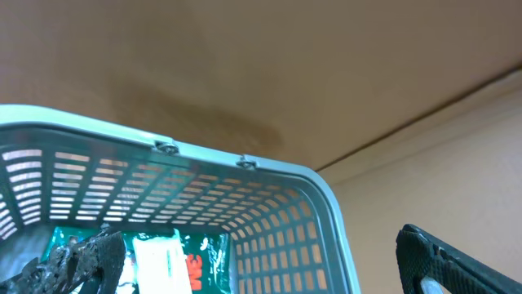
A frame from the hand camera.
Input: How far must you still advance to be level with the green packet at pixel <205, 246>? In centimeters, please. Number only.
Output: 29
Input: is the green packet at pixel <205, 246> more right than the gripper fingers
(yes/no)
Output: no
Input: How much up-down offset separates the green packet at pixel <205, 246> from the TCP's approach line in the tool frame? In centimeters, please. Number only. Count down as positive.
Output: 31
